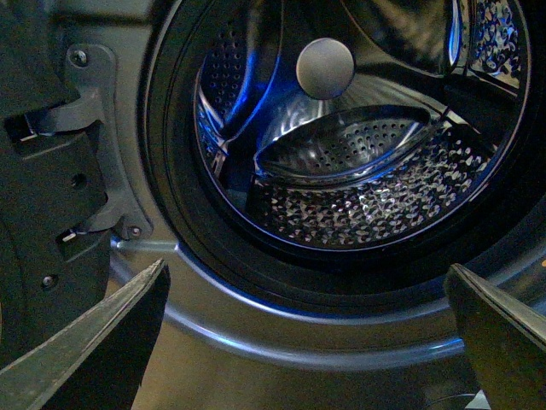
- Calculate the distance from pixel [46, 221] to pixel [518, 133]. (in centimetres) Digits only.
= 40.7
- Can you estimate how far pixel [263, 105] is from pixel [496, 371] in centimetres? Digits only.
= 68.5
- What distance separates pixel [46, 221] from the camera in centimetres? Digits only.
= 21.4
- Estimate the distance between the camera and pixel [56, 272]. (in centimetres) Digits only.
= 23.0
- Is pixel [496, 371] more remote from the camera than pixel [518, 133]?
= No.
- Who's closer to the camera, pixel [109, 339] or pixel [263, 105]?
= pixel [109, 339]
